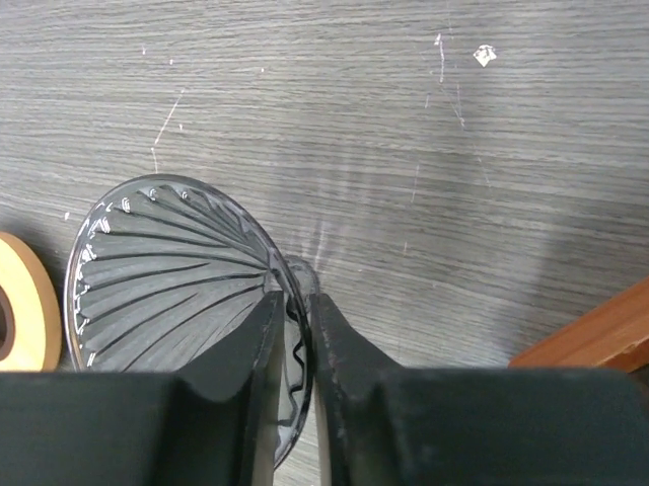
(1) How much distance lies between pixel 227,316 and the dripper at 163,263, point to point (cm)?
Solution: 3.0 centimetres
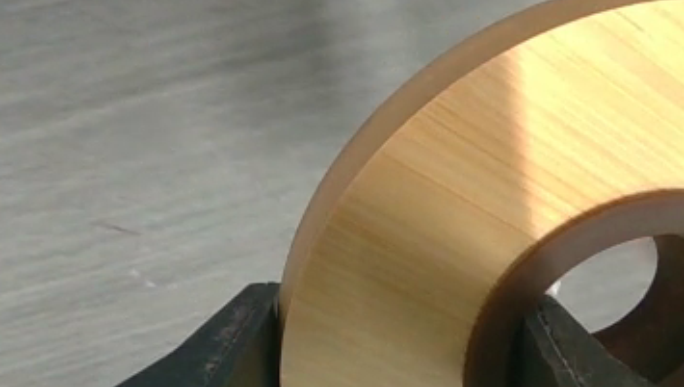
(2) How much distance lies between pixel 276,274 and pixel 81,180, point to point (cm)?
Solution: 7.2 centimetres
